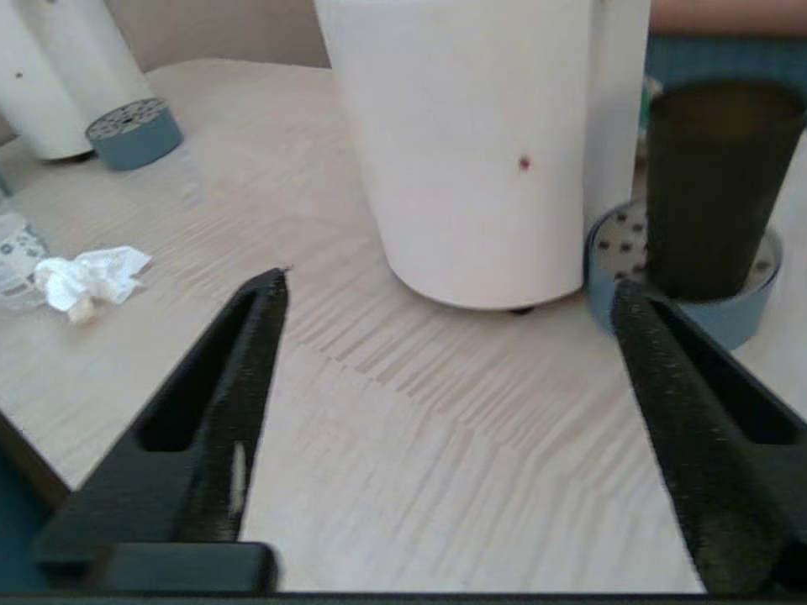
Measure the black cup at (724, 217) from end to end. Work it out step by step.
Physical size ≈ 13.3 cm
Edges: (722, 299), (730, 80)
Size in pixels = √((730 − 722)² + (299 − 80)²) = 219 px
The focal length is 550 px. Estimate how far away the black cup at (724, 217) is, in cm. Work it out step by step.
Distance = focal length × physical size / size in pixels = 550 × 13.3 / 219 = 33.4 cm
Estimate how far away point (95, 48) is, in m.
0.75
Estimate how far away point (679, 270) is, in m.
0.35
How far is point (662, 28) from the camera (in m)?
1.01
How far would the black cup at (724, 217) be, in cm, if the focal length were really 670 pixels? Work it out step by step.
Distance = focal length × physical size / size in pixels = 670 × 13.3 / 219 = 40.7 cm
